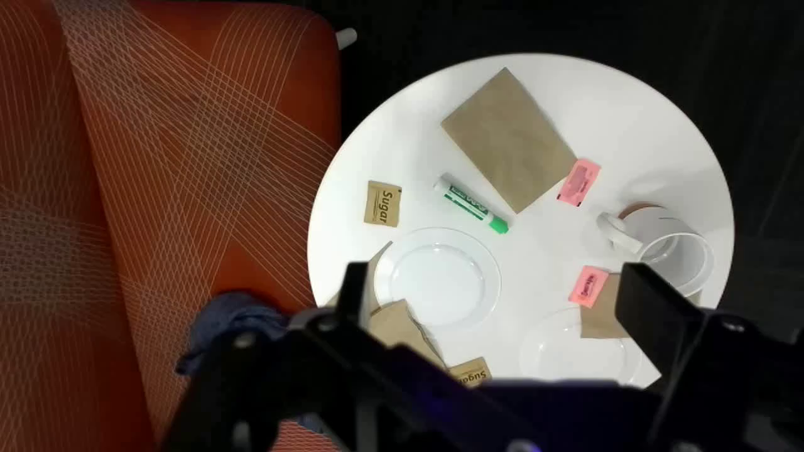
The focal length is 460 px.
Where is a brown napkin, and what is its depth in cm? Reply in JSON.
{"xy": [500, 130], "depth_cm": 59.8}
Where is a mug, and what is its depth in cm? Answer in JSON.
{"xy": [654, 239], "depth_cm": 53.3}
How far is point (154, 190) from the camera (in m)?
0.959
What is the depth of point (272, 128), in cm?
89.4
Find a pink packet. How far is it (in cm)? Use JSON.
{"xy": [585, 171], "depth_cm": 61.1}
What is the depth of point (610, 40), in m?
1.196
